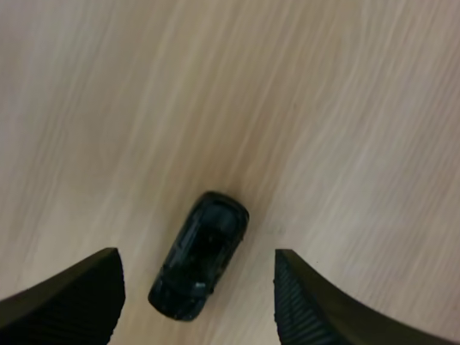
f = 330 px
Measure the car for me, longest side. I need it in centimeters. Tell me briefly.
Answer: That's around 6.8 cm.
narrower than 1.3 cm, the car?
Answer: No.
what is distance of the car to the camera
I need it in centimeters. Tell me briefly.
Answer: Estimated at 15.4 cm.
